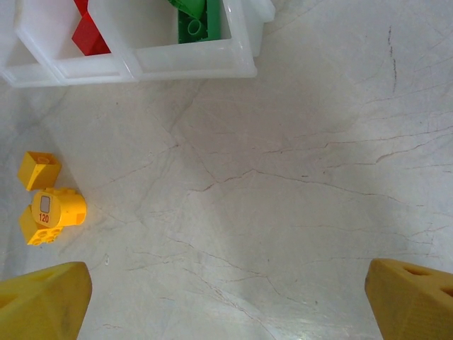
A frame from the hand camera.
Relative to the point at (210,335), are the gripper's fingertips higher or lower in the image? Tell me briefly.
In the image, the gripper's fingertips appear higher than the point at (210,335).
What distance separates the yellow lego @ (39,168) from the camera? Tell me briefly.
Depth: 34.2 cm.
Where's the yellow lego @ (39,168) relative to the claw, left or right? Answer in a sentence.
The answer is left.
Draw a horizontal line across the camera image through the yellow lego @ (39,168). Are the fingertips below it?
Yes.
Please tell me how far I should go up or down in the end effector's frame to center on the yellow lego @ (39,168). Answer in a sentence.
You'd move 7.6 cm down.
